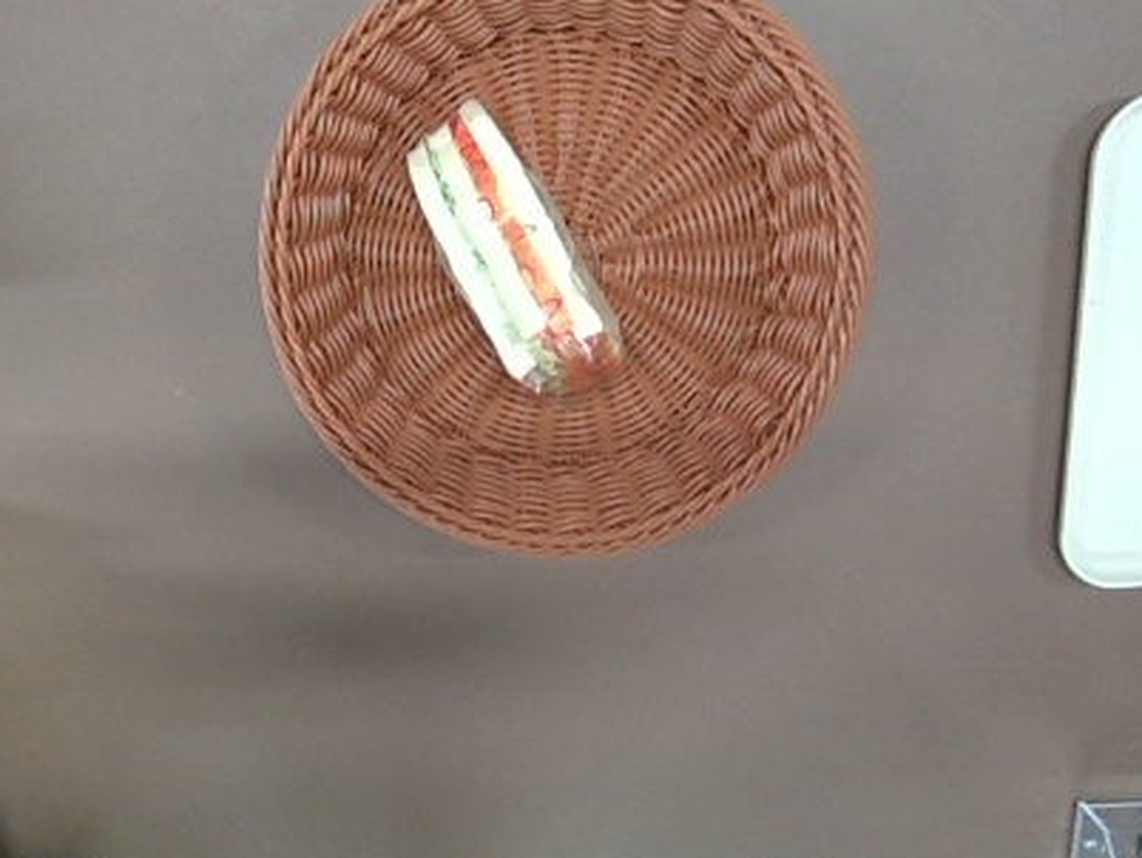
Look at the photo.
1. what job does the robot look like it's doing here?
it looks like a pick-and-place task, moving a wrapped sandwich into or out of a basket.
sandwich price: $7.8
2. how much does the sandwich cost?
the sandwich costs $7.8.
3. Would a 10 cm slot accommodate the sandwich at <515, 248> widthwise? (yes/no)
Yes
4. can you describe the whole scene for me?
a round brown wicker basket sits near the top of the view with a wrapped sandwich lying in it. part of a pale tray shows at the right edge, and a bit of something clear is in the bottom right corner. the rest is mostly a plain grayish-brown surface.
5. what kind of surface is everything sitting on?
everything is on a plain, grayish-brown flat surface.
